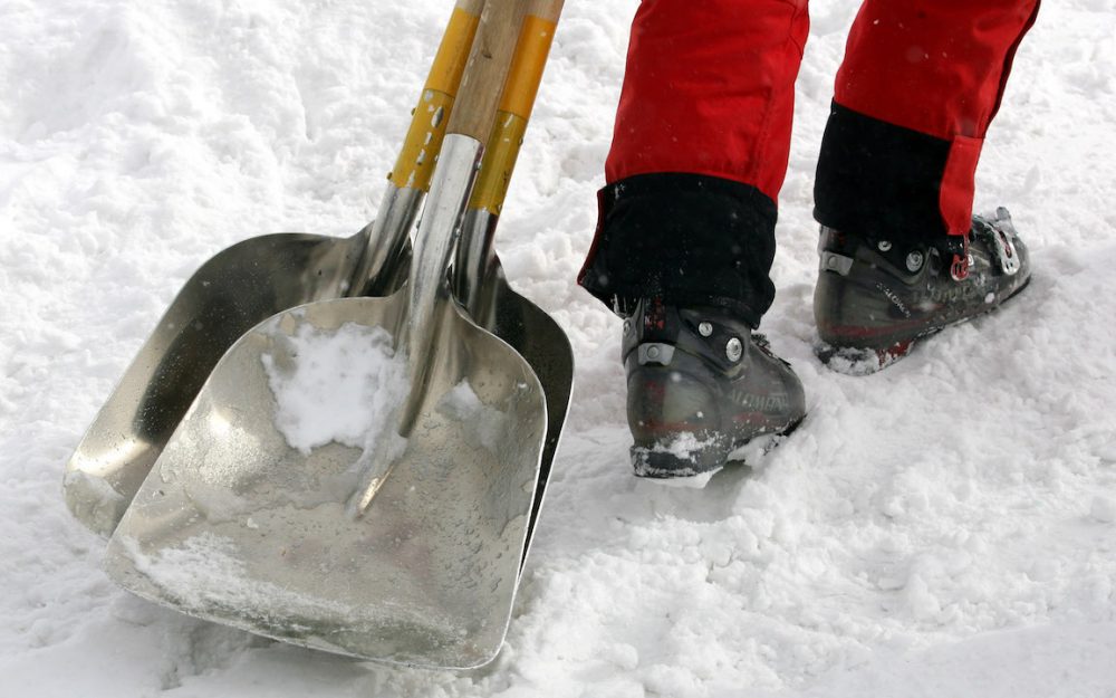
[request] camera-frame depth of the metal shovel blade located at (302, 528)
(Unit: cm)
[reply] 143.4
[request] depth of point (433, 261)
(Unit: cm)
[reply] 153.9
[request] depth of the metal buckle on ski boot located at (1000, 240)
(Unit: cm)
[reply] 184.8
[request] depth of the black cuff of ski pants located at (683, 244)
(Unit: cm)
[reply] 156.7
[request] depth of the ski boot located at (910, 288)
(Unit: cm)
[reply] 177.9
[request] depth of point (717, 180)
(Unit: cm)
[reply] 156.4
